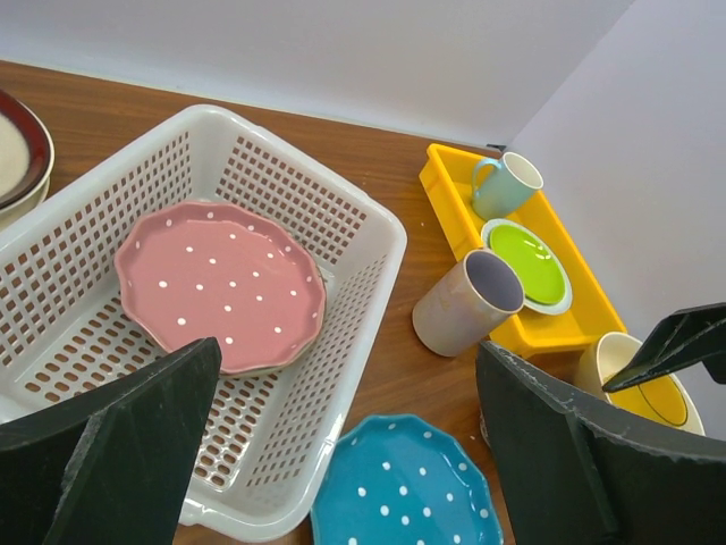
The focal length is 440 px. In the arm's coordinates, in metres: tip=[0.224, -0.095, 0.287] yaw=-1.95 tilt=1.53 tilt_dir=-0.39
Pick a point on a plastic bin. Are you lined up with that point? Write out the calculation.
Plastic bin: pixel (69, 341)
Spot straight below the gripper: (204, 511)
Gap right in the image ~ -0.135 m
Gap up in the image ~ 0.115 m
Image right, in the arm's axes = (cos(yaw), sin(yaw)) = (cos(-1.95), sin(-1.95)) = (-0.370, -0.929)
Image up, in the arm's axes = (-sin(yaw), cos(yaw)) = (0.929, -0.370)
Move = gap right * image right + gap up * image up = -0.135 * (-0.370, -0.929) + 0.115 * (0.929, -0.370) = (0.157, 0.083) m
Goal = tip + move = (0.224, -0.095) + (0.157, 0.083) = (0.381, -0.012) m
Distance to move = sqrt(0.157**2 + 0.083**2) = 0.178 m
Lined up (within 0.02 m)? 0.178 >= 0.02, so no
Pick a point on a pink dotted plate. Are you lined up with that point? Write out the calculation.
Pink dotted plate: pixel (208, 269)
Spot straight below the gripper: (204, 511)
Gap right in the image ~ -0.048 m
Gap up in the image ~ 0.204 m
Image right, in the arm's axes = (cos(yaw), sin(yaw)) = (cos(-1.95), sin(-1.95)) = (-0.370, -0.929)
Image up, in the arm's axes = (-sin(yaw), cos(yaw)) = (0.929, -0.370)
Move = gap right * image right + gap up * image up = -0.048 * (-0.370, -0.929) + 0.204 * (0.929, -0.370) = (0.207, -0.031) m
Goal = tip + move = (0.224, -0.095) + (0.207, -0.031) = (0.431, -0.126) m
Distance to move = sqrt(0.207**2 + (-0.031)**2) = 0.209 m
Lined up (within 0.02 m)? 0.209 >= 0.02, so no
